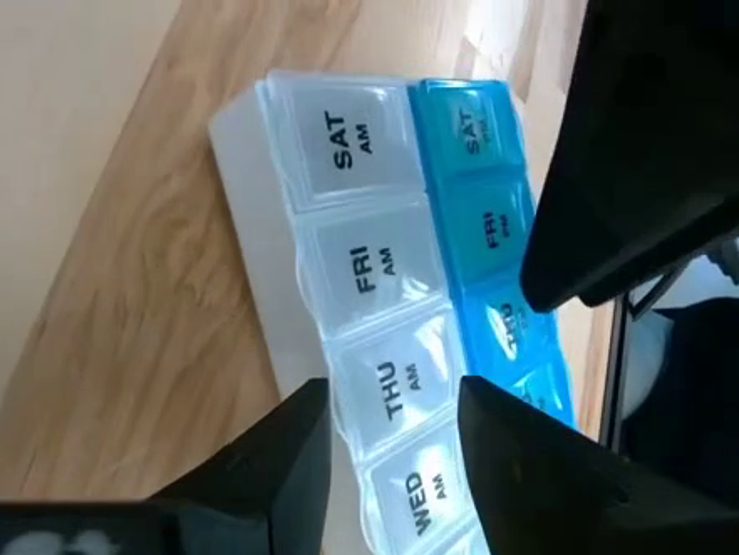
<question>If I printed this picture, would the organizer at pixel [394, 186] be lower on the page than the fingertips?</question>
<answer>no</answer>
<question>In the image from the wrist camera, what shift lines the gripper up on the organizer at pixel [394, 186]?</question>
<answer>left by 1mm, up by 39mm</answer>
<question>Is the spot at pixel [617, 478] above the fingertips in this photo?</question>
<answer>no</answer>
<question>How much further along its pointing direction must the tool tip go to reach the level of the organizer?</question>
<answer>27mm</answer>
